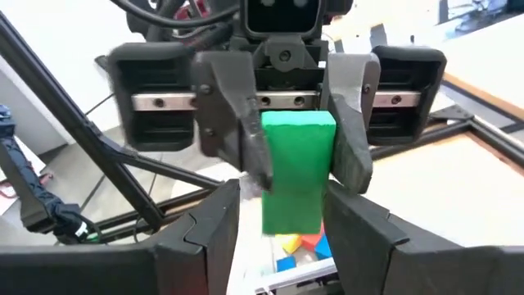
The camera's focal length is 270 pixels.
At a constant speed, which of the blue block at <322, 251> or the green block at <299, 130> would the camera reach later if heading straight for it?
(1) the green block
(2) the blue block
(2)

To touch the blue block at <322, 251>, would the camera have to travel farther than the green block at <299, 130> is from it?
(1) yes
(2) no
(1)

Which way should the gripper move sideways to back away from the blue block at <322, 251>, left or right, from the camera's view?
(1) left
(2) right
(1)

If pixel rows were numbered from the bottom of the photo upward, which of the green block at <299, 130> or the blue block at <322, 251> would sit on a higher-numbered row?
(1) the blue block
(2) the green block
(2)

